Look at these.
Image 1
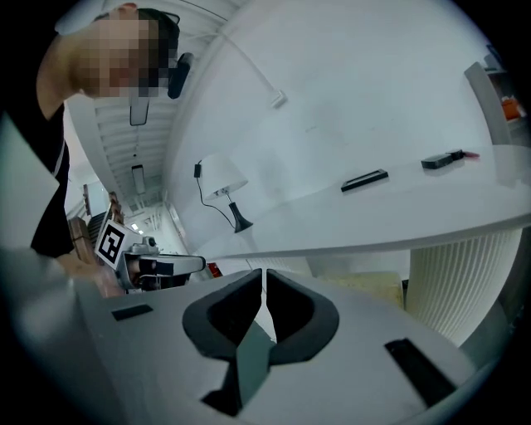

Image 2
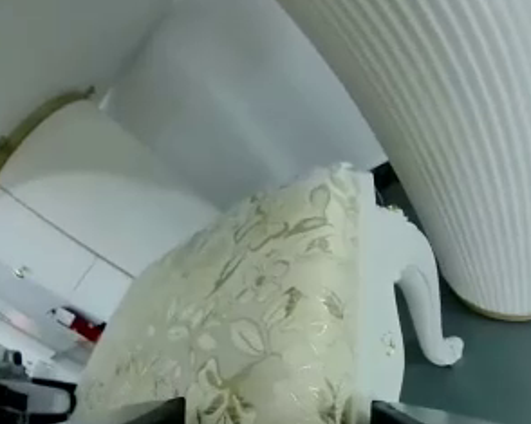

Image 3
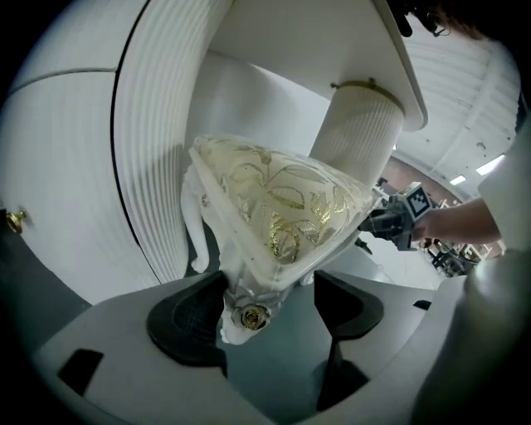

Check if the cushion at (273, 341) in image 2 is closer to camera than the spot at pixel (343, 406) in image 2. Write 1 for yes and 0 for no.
0
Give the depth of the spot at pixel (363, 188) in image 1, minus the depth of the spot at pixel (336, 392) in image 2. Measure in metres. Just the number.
0.24
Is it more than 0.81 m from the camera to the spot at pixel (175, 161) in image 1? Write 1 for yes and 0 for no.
1
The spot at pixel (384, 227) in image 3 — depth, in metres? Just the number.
0.24
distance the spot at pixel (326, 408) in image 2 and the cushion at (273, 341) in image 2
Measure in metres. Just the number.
0.03
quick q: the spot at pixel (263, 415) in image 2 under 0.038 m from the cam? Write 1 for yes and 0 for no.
0
